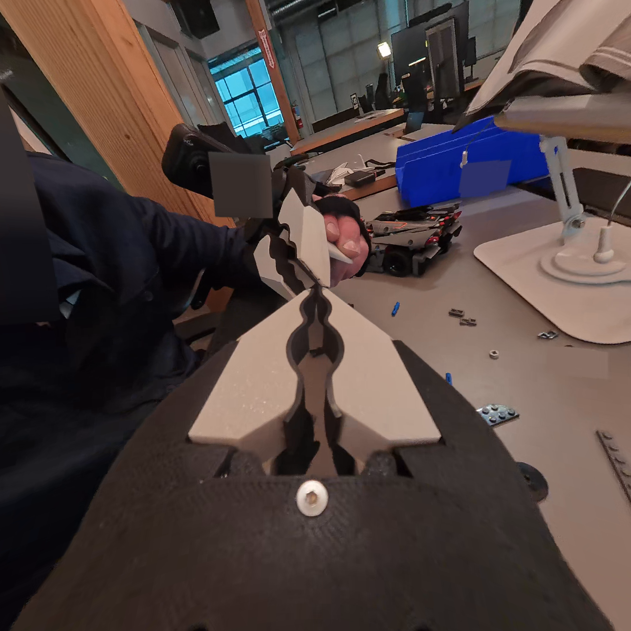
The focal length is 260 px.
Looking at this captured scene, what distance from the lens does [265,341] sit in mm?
94

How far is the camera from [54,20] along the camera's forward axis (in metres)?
0.517

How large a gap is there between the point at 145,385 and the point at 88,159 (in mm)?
3723

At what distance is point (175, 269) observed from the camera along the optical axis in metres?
0.415

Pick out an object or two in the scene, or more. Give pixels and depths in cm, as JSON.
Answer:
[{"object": "part-built grey toy car", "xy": [414, 239], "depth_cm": 37.3}]

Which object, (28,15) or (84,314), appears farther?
(28,15)

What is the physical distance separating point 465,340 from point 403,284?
139 mm

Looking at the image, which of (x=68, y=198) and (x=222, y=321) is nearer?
(x=68, y=198)

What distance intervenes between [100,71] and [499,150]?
835 millimetres

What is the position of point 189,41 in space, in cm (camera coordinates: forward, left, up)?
(431.2, 205.3, 446.7)

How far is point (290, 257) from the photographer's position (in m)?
0.220

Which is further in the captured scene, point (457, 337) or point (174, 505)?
point (457, 337)

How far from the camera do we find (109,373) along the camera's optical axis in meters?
0.298

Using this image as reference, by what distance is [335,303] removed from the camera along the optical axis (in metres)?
0.116

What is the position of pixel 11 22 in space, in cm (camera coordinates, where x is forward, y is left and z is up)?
(52.2, 60.1, 57.7)

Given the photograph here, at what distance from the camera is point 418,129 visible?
126.8 centimetres

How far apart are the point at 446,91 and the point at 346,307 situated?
1.930 metres

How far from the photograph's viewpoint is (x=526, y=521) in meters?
0.050
